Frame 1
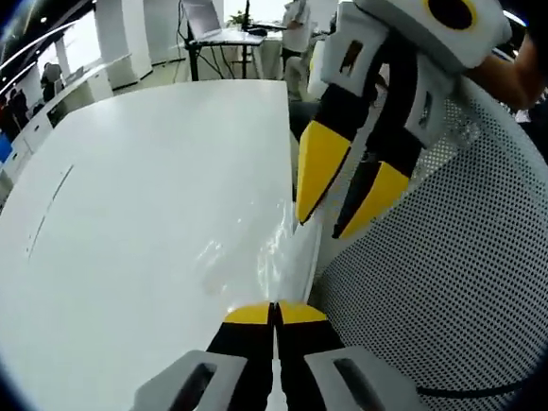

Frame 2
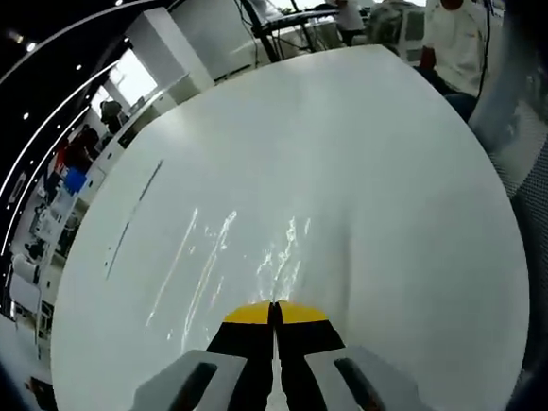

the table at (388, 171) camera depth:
184 mm
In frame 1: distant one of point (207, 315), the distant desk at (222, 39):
The distant desk at (222, 39)
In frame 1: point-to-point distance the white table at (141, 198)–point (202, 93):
409 mm
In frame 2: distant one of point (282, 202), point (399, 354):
Point (282, 202)
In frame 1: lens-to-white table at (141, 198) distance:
284 mm
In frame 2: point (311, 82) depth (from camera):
367 mm
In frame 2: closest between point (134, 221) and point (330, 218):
Point (330, 218)
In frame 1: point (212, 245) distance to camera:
250 mm
